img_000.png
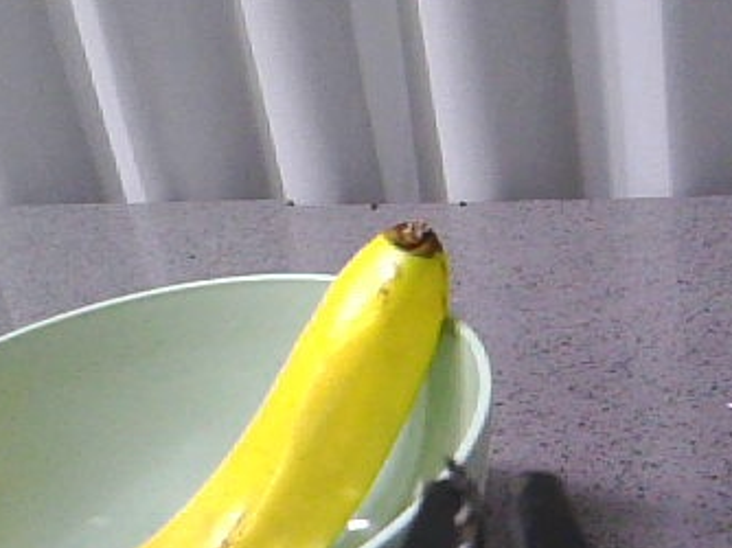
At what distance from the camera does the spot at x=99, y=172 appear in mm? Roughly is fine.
roughly 877 mm
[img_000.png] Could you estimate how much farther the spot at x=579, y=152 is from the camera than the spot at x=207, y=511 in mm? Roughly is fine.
roughly 376 mm
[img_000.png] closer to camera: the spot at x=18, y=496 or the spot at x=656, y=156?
the spot at x=18, y=496
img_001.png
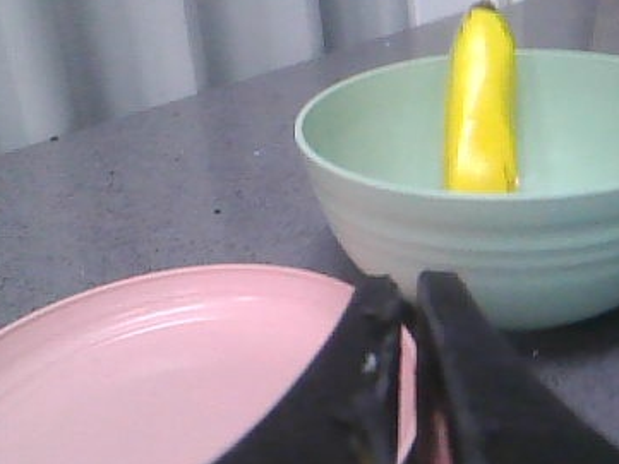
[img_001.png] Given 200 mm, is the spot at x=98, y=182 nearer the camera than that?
no
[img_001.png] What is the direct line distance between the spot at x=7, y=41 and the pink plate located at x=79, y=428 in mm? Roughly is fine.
roughly 416 mm
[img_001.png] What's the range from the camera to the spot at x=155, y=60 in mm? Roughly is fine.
roughly 759 mm
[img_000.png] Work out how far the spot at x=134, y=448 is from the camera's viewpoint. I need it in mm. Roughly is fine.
roughly 396 mm
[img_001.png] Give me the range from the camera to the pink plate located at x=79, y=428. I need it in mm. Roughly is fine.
roughly 366 mm
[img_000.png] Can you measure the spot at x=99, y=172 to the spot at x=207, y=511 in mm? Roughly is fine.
roughly 586 mm
